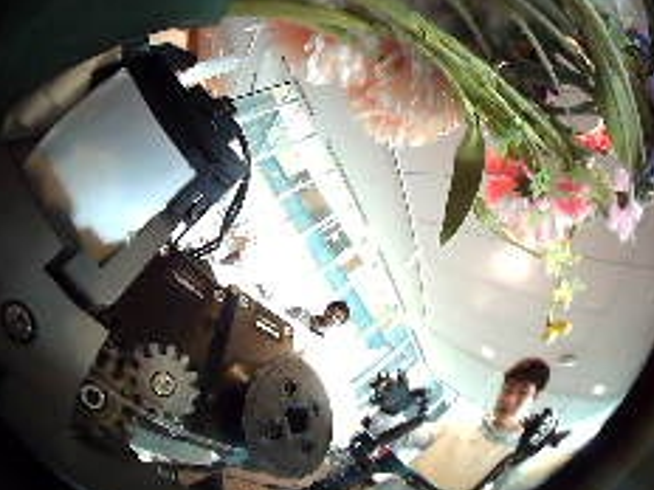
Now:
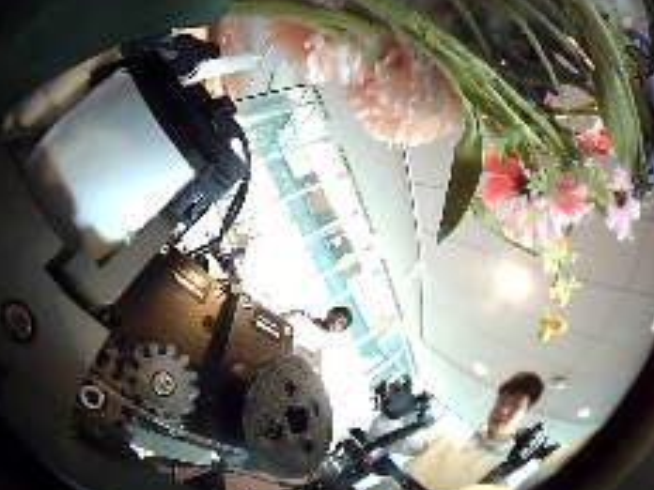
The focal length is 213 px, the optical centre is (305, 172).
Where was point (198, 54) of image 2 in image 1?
[180, 59]
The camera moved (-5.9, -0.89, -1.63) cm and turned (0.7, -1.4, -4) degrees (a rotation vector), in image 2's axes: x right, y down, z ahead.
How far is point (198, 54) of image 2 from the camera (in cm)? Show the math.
In image 1: (180, 59)
Lens distortion: too large to triangulate
Estimated depth ≈ 207.2 cm
